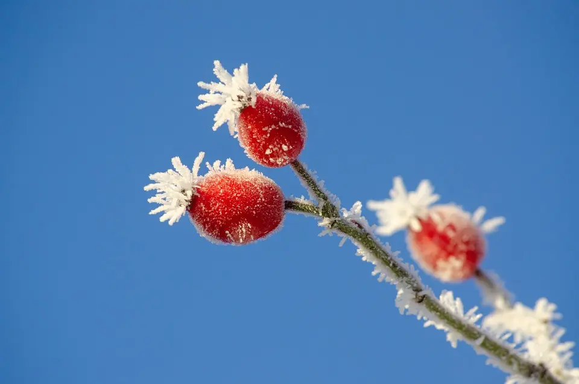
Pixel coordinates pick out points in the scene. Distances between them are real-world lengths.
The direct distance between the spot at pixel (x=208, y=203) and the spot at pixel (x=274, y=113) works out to 2 cm.
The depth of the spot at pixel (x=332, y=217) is 11 cm.
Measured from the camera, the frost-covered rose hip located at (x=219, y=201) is 12 cm away.
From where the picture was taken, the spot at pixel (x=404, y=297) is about 10 cm away.
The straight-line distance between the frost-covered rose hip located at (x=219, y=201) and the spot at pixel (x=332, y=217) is 2 cm.
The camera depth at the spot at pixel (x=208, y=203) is 12 cm.
